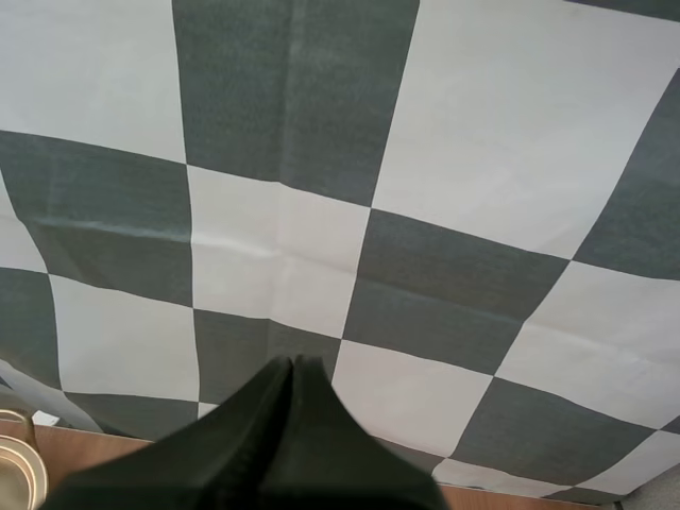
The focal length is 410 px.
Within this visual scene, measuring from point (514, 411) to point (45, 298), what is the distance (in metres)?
0.509

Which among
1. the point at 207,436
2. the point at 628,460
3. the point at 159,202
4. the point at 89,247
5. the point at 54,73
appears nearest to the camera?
the point at 207,436

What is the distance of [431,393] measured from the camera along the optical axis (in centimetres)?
43.4

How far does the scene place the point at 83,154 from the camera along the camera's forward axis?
32.9cm

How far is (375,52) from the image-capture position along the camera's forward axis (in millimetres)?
246

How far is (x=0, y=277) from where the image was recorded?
1.386 feet

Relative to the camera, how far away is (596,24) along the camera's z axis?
22.7cm

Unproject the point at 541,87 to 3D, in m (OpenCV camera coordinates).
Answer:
(0.120, -0.104, 0.246)

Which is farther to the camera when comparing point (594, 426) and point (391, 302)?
point (594, 426)

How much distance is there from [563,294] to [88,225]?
414mm

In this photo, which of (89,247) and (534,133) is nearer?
(534,133)

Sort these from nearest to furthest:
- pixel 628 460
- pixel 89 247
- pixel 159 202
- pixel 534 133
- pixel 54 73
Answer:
pixel 534 133 → pixel 54 73 → pixel 159 202 → pixel 89 247 → pixel 628 460

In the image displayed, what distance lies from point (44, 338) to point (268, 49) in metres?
0.420

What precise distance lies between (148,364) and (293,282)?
0.230 metres

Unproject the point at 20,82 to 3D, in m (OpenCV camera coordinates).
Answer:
(-0.235, -0.130, 0.299)

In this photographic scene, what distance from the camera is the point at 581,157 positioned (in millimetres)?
264

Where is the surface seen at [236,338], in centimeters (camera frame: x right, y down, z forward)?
(-11.2, 8.4, 43.6)

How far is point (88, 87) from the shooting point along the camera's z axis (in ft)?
0.963

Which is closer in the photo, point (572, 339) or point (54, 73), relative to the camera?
point (54, 73)

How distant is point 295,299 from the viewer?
38.7cm

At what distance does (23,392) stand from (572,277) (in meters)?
0.629

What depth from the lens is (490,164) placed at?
0.273m

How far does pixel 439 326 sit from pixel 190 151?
0.255m
